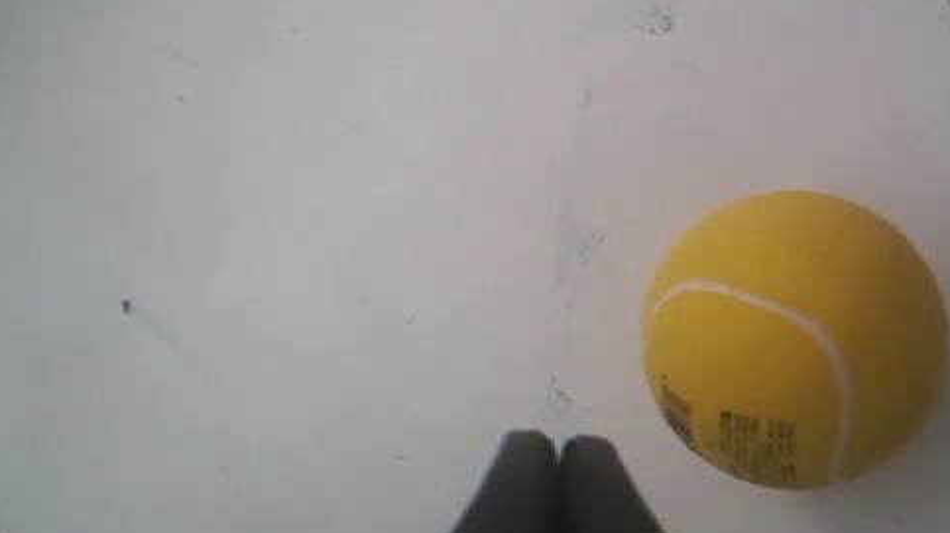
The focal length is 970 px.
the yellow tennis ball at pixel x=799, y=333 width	56 mm
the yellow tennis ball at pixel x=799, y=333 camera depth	169 mm
